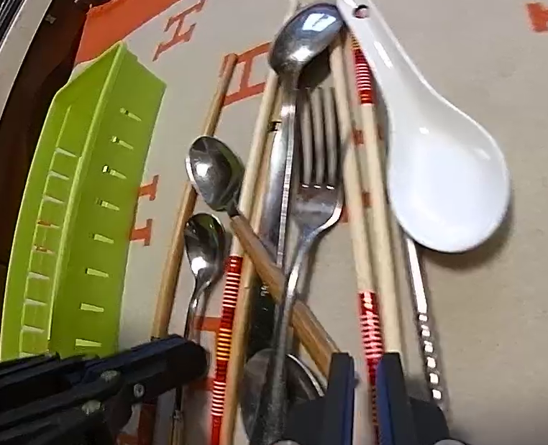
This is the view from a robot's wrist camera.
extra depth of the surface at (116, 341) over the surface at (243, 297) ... 0.064 metres.
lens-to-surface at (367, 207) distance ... 0.165 metres.
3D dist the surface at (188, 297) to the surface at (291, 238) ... 0.070 metres.
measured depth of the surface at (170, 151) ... 0.267 metres.
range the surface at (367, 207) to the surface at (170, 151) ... 0.148 metres.
